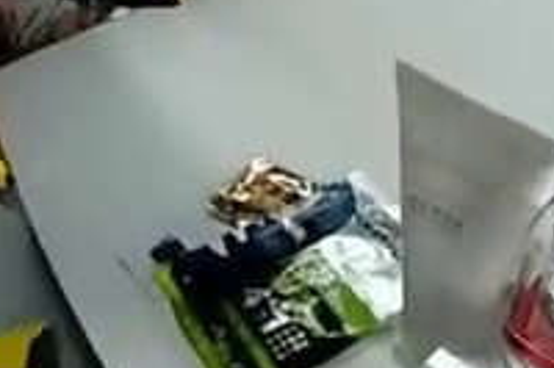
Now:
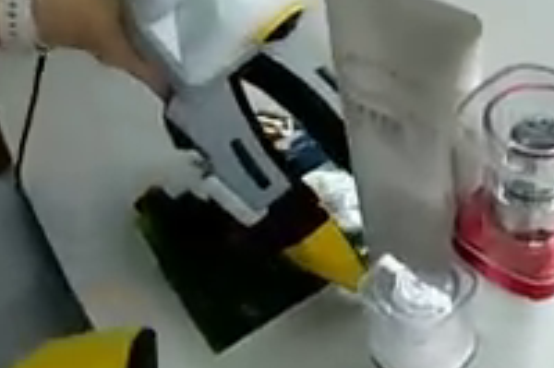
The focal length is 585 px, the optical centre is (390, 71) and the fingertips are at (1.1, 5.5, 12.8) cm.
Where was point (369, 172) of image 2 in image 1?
[421, 260]
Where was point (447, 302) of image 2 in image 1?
out of view
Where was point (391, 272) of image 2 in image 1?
[449, 360]
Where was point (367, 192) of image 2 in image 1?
[416, 277]
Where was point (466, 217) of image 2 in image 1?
[519, 309]
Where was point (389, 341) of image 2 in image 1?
out of view
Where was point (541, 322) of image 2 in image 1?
out of view
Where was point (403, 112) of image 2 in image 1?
[464, 211]
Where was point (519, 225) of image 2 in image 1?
out of view
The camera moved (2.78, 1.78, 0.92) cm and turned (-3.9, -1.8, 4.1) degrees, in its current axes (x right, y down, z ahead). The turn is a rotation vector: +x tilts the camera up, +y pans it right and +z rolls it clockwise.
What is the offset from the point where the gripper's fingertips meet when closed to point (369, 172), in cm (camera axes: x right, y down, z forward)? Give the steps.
In image 1: (421, 260)
Lens distortion: small
Without the rotation = (421, 260) rotated by (3.9, 1.8, -4.1) degrees = (451, 214)
Disparity in x = 451 - 369 = 82 px
Pixels from centre = 451 - 390 = 61 px
Depth = (focal length * move right - pixels from centre * move ahead) / disparity = (585 * 2.78 - 61 * 0.92) / 82 = (1626.3 - 56.12) / 82 = 1570.18 / 82 = 19.1 cm
Right of the camera = (x - centre x) * depth / focal length = (369 - 390) * 19.1 / 585 = -0.7 cm
Down from the camera = (y - centre y) * depth / focal length = (172 - 71) * 19.1 / 585 = 3.3 cm
Offset = (right, down, depth) - fingertips = (-0.7, 3.3, 19.1) - (1.1, 5.5, 12.8) = (-1.8, -2.2, 6.3) cm
Would closing now pinch that exact spot? no
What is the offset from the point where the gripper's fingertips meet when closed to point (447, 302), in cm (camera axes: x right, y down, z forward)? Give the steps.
In image 1: out of view, so can't triangulate
Depth by eye ~ 14.8 cm
Right of the camera ~ 1.5 cm
Down from the camera ~ 6.2 cm
Offset = (right, down, depth) - fingertips = (1.5, 6.2, 14.8) - (1.1, 5.5, 12.8) = (0.4, 0.7, 2.0) cm
Would closing now pinch that exact spot? no
